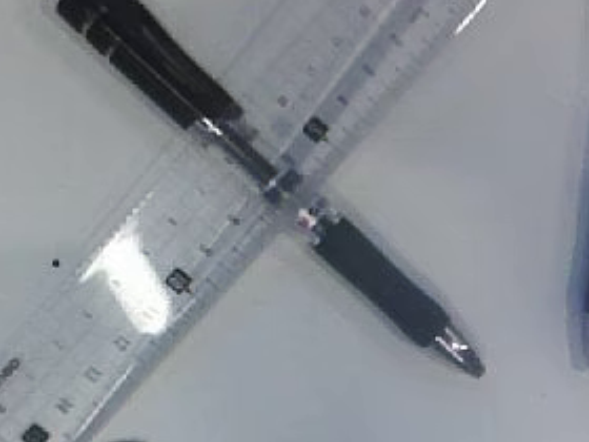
(1) Is the gap between the camera and the point at [564, 274] smaller than 400 mm?
Solution: Yes
(2) Camera distance of the point at [268, 419]? Tell me briefly.
Solution: The point at [268, 419] is at a depth of 261 mm.
(3) In this picture, how far from the camera is the point at [537, 295]? Tell me briefly.
Solution: The point at [537, 295] sits 270 mm from the camera.
(4) What's the length of the vector from the point at [144, 240] to the point at [268, 419]? Answer in a sentence.
Solution: Measured point to point, the point at [144, 240] and the point at [268, 419] are 54 mm apart.
(5) how about the point at [76, 154], is it farther than 600 mm from the camera
Solution: No
(6) What is the depth value of the point at [144, 240]? Answer in a sentence.
Solution: The camera's distance to the point at [144, 240] comes out to 260 mm.
(7) Roughly how far is the point at [76, 154] from the point at [564, 274] in the actual scene? Answer in a sentence.
Solution: Taking depth into account, the point at [76, 154] and the point at [564, 274] are 129 mm apart.
